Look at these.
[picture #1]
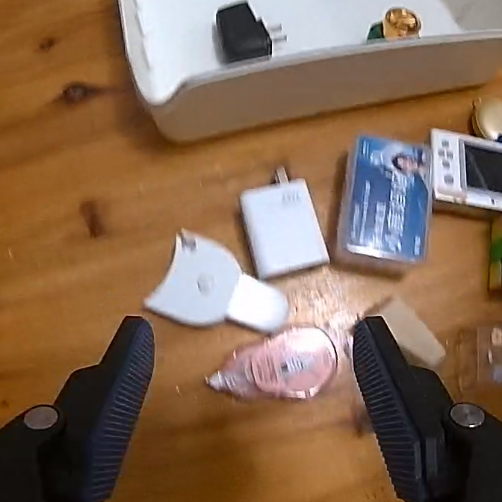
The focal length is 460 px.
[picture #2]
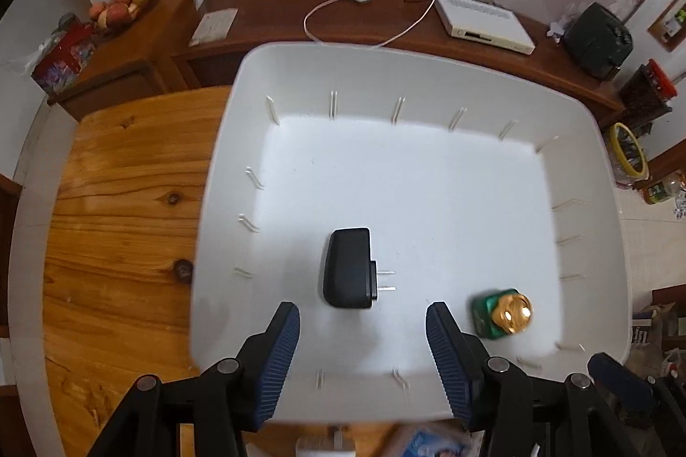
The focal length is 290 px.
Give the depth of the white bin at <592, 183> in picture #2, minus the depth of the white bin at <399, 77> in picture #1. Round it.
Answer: -10 centimeters
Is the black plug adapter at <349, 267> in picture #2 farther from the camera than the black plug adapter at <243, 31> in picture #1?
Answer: nope
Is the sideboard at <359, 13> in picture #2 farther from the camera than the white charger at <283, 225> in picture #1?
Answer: yep
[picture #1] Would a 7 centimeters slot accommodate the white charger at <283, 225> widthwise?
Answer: yep
